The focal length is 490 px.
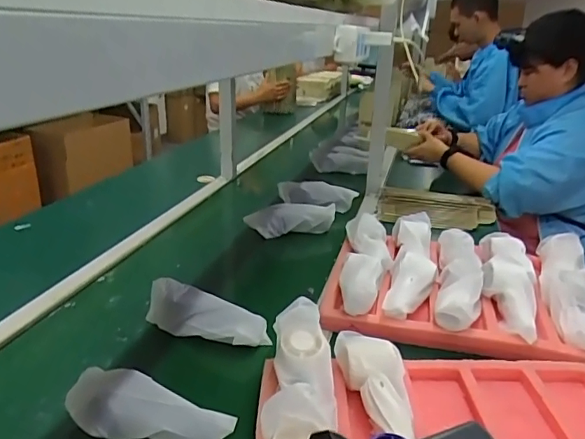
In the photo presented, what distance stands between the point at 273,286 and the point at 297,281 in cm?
7.9

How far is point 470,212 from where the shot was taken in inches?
44.08

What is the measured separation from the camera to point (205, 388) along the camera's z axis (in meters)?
0.705

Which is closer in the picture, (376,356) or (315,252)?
(376,356)

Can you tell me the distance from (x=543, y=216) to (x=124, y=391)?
1.138m

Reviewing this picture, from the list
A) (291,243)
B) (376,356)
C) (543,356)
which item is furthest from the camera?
(291,243)

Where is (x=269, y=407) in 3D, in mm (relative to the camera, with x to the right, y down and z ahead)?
(-23, 182, 477)

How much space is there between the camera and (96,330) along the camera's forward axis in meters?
0.722

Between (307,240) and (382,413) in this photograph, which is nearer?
(382,413)

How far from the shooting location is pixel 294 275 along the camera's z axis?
1159 millimetres

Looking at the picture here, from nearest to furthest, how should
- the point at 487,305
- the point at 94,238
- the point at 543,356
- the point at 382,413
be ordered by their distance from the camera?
the point at 382,413, the point at 543,356, the point at 487,305, the point at 94,238

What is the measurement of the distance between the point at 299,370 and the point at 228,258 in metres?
0.660

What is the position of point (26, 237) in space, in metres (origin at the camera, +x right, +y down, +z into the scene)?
(-0.555, 0.037, 1.025)

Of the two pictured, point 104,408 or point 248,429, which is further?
point 248,429

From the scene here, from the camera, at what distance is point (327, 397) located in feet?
1.785

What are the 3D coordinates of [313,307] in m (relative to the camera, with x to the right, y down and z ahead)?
(0.026, 0.113, 0.627)

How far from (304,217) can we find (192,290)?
1.223ft

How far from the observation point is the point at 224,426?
512mm

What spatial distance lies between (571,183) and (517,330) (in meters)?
0.697

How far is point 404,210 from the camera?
116.2 centimetres

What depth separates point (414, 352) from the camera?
2.403ft

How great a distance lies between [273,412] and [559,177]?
41.47 inches

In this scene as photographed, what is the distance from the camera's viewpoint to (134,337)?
71.8 centimetres
